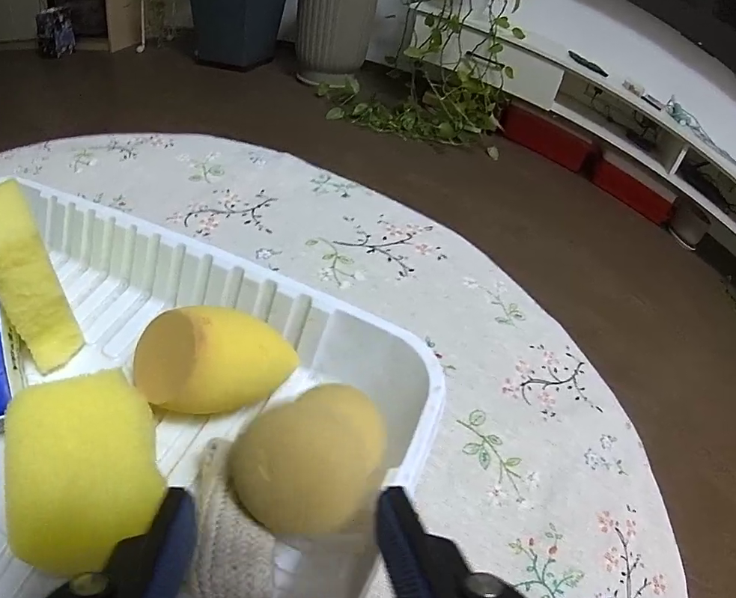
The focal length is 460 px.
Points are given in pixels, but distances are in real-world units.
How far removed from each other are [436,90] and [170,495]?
1510mm

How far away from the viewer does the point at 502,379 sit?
0.214 m

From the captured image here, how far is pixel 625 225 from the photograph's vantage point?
1446 mm

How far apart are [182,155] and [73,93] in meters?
1.666

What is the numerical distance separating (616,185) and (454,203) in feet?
2.625

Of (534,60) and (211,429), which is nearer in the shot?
(211,429)

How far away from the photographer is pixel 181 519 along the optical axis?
0.299 ft

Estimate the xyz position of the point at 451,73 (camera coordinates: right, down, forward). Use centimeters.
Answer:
(29.9, -74.6, 137.4)

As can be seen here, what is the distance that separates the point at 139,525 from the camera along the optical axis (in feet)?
0.361

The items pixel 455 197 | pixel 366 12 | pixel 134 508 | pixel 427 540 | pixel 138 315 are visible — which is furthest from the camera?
pixel 366 12

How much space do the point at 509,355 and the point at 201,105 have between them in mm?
1480

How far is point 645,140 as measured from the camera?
4.897 feet

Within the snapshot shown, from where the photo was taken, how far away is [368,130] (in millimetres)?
1413

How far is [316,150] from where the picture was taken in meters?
1.261

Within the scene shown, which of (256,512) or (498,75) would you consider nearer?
(256,512)

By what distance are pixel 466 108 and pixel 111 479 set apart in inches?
59.71

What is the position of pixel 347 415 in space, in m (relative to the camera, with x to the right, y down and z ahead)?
(-0.005, 0.030, 0.118)

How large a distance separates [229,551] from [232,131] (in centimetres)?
135.0

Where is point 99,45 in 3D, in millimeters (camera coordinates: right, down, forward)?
(-1233, -1362, 1777)

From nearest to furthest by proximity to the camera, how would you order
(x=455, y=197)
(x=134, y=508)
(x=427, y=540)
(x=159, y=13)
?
(x=427, y=540), (x=134, y=508), (x=455, y=197), (x=159, y=13)

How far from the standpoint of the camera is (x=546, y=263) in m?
1.139

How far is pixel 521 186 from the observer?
138.6 cm

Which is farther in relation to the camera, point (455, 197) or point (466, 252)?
point (455, 197)
